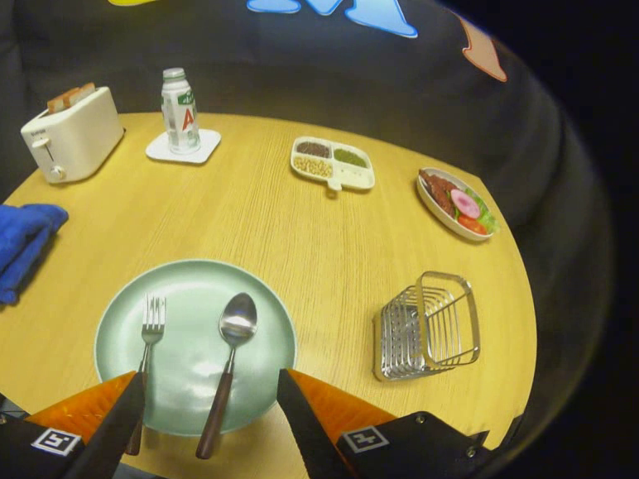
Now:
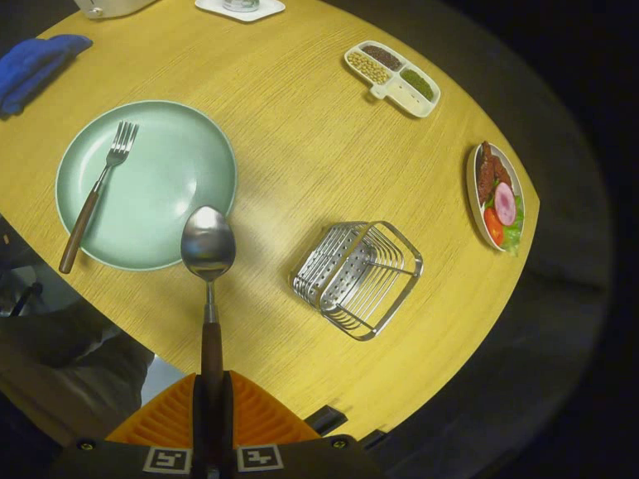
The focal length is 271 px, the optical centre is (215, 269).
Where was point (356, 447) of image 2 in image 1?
on the gripper
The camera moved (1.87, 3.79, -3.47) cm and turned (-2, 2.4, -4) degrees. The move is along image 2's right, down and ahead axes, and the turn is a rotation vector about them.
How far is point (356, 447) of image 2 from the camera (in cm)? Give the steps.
Match in image 1: it moves with the camera, so can't triangulate
Estimated depth ~ 5.9 cm
